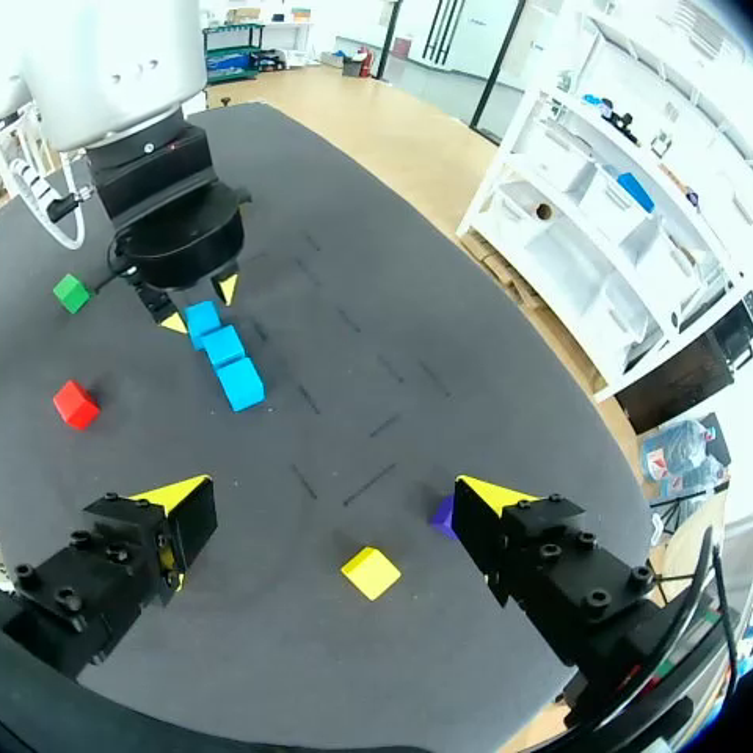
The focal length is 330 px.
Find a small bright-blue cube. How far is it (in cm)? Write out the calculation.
Location: (239, 377)
Endpoints: (232, 362), (251, 405)
Apparent span = √((251 − 232)² + (405 − 362)²) = 47 px
Real span ≈ 3.9 cm
Distance = focal length × real span / apparent span = 330 × 3.9 / 47 = 27.4 cm
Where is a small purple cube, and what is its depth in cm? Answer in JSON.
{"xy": [441, 521], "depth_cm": 24.1}
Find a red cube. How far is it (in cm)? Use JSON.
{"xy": [76, 407], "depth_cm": 21.7}
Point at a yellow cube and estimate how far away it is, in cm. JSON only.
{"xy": [369, 571], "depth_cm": 20.5}
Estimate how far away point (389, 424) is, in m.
0.294
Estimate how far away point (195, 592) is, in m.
0.199
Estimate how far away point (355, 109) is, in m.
2.266
